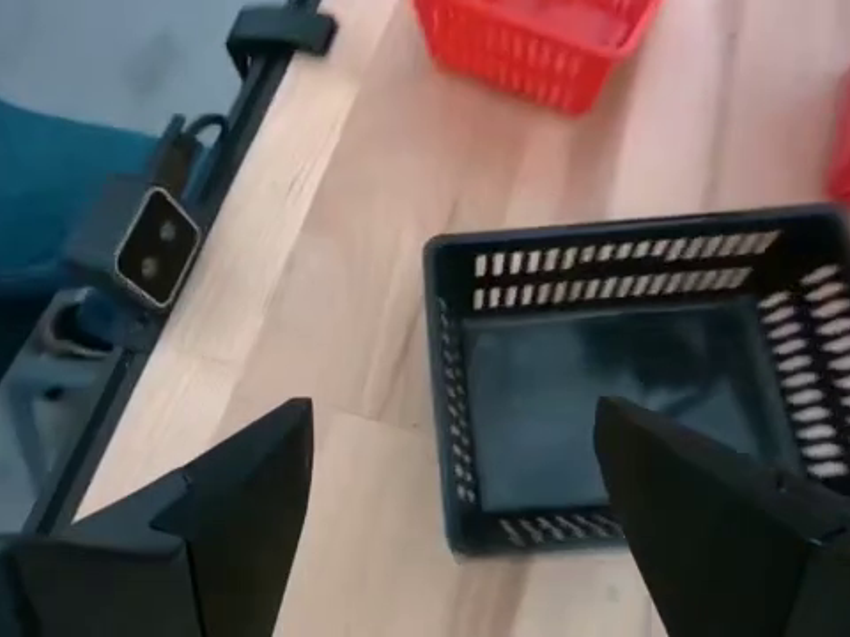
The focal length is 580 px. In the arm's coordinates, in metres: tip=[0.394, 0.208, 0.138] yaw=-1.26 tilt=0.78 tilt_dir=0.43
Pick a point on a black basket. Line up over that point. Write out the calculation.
Black basket: pixel (663, 370)
Where the gripper would land: (462, 482)
Offset right in the image ≈ 0.085 m
Offset up in the image ≈ 0.051 m
Image right, in the arm's axes = (cos(yaw), sin(yaw)) = (cos(-1.26), sin(-1.26)) = (0.306, -0.952)
Image up, in the arm's axes = (-sin(yaw), cos(yaw)) = (0.952, 0.306)
Move = offset right · image right + offset up · image up = 0.085 · (0.306, -0.952) + 0.051 · (0.952, 0.306) = (0.075, -0.065) m
New position = tip + move = (0.394, 0.208) + (0.075, -0.065) = (0.469, 0.143) m
Distance to move = √(0.075² + (-0.065)²) = 0.099 m
Lined up to begin with (within 0.02 m)? 0.099 ≥ 0.02, so no
